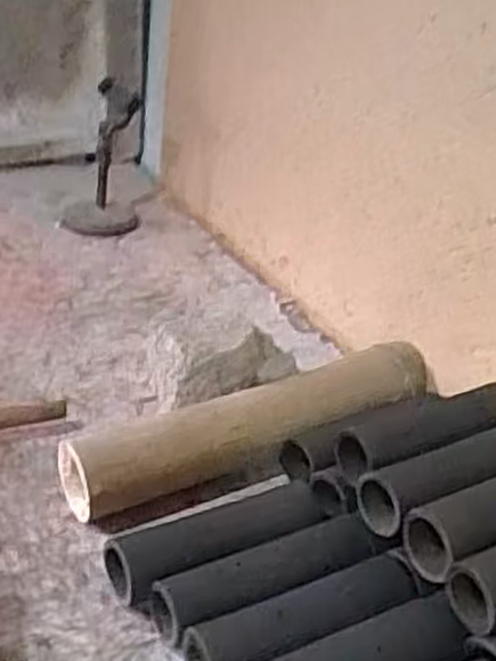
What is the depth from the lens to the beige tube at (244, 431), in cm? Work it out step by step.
Opposite edges: (60, 488), (424, 360)
True size across the view ~ 37.1 cm
Size in the image = sqrt((424 - 60)**2 + (488 - 360)**2) = 386 px
Focal length ~ 880 px
Depth = focal length * true size / size in the image = 880 * 37.1 / 386 = 84.6 cm
